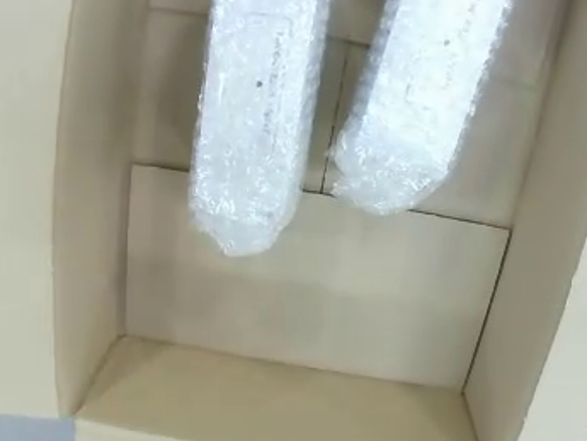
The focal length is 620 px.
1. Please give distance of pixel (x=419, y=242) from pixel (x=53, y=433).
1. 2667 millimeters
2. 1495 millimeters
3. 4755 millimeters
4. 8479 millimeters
2
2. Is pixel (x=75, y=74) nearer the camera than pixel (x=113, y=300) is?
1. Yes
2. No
1
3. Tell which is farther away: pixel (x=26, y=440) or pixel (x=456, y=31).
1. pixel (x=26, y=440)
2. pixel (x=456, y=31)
1
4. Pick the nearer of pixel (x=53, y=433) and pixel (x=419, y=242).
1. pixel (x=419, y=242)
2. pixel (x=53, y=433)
1
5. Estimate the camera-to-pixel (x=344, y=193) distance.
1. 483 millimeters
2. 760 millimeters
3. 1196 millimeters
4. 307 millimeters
4
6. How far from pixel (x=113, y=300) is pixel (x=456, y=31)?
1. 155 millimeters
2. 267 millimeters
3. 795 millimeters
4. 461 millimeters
2
